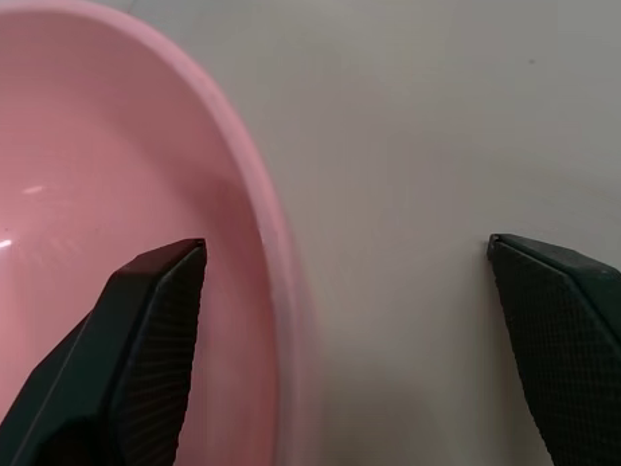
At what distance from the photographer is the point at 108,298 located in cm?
7.2

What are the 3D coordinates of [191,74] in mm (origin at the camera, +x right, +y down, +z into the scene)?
(-23, -31, 102)

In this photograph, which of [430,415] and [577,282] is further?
[430,415]

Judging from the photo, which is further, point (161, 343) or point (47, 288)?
point (47, 288)

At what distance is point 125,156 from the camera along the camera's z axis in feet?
0.405

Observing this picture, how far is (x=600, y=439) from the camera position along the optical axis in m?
0.070

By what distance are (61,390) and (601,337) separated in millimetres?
67

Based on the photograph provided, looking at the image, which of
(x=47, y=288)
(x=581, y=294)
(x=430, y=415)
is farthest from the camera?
(x=47, y=288)

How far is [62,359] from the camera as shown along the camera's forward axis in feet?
0.211

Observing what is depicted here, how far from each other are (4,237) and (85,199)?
0.028 metres

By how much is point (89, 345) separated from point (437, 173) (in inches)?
3.15

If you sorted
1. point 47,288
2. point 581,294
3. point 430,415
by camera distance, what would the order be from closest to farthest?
point 581,294 → point 430,415 → point 47,288

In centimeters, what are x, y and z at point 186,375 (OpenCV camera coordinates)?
(-2.0, 2.2, 8.4)

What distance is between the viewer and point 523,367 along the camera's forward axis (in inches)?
3.57

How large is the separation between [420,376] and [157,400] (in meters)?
0.052

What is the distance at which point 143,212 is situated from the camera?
0.407 feet

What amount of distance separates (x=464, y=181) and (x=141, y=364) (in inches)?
3.03

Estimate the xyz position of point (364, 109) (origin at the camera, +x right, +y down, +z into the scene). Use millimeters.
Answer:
(13, -30, 125)

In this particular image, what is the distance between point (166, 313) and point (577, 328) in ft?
0.189

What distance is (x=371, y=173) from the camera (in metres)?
0.119

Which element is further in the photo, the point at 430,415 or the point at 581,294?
the point at 430,415

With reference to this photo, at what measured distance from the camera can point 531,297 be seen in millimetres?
88

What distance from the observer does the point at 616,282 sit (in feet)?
0.247
